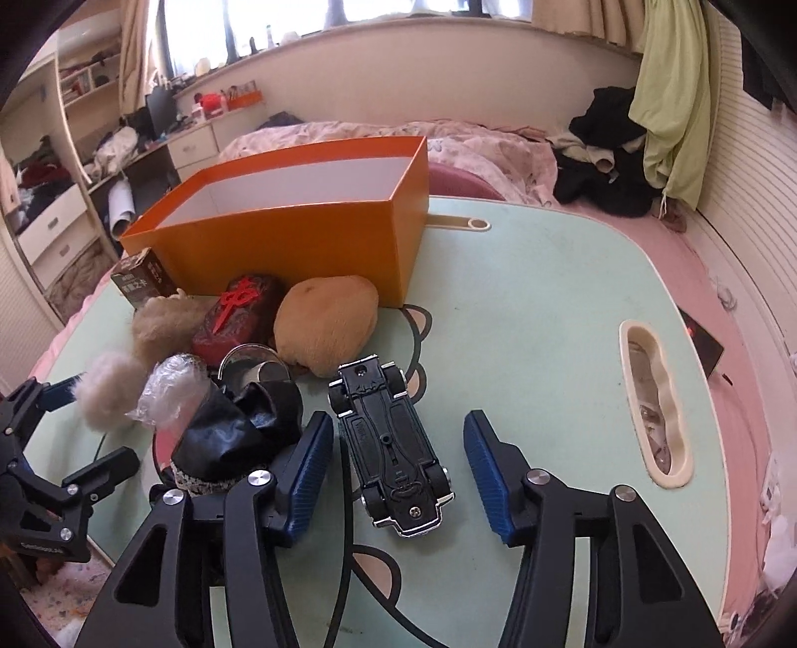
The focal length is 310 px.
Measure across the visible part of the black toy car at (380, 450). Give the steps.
True size ≈ 2.6 cm
Endpoints: (353, 459), (426, 435)
Apparent size = √((426 − 353)² + (459 − 435)²) = 77 px
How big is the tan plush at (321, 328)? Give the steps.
True size ≈ 4.7 cm
Endpoints: (305, 366), (345, 276)
Apparent size = √((345 − 305)² + (366 − 276)²) = 98 px
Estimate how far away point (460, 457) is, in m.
0.119
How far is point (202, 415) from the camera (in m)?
0.088
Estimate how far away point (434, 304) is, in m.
0.177
